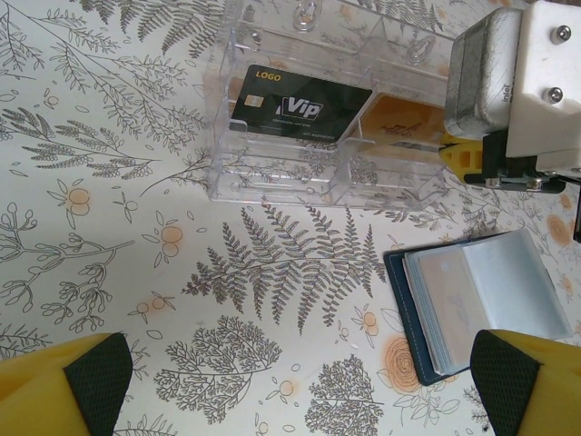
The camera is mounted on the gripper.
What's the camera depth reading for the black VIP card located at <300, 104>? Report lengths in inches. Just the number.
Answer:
9.1
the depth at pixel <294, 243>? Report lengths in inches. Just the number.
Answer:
10.3
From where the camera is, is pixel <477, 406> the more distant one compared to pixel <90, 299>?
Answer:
Yes
